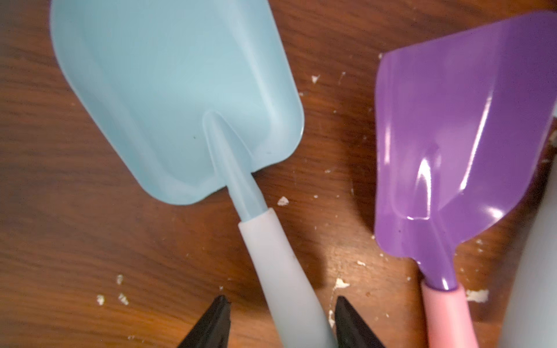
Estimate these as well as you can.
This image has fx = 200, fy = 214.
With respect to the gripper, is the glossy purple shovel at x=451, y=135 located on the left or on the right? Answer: Right
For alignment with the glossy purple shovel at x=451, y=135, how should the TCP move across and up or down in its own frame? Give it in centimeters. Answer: 7.7cm to the right, 6.6cm up
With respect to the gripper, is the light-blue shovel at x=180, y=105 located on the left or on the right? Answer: Left
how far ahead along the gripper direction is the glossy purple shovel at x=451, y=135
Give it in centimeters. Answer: 2.4cm
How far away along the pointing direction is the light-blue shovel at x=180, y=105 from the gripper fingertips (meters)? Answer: 0.029m
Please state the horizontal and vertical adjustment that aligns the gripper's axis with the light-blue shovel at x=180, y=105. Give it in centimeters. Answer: 4.3cm to the left, 7.7cm up
